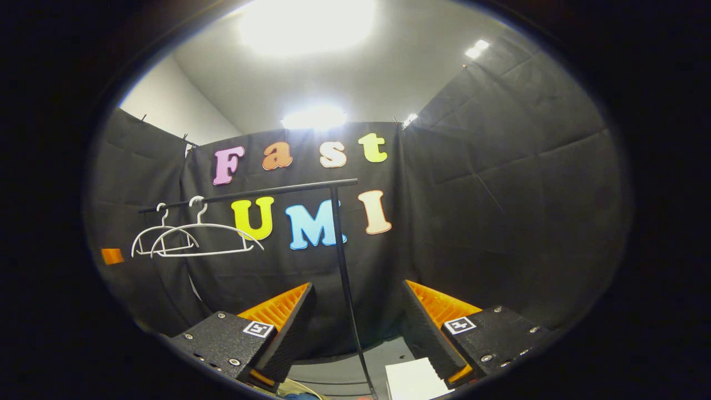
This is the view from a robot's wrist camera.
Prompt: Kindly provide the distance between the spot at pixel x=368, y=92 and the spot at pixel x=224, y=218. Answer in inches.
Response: 108.3

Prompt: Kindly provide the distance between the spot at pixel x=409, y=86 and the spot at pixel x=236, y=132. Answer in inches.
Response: 129.6

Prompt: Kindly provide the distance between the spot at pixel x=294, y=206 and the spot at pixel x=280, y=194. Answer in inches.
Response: 5.9

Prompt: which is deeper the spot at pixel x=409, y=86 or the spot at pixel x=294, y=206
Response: spot at pixel x=409, y=86

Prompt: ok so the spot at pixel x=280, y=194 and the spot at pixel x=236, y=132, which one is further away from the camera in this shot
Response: spot at pixel x=236, y=132

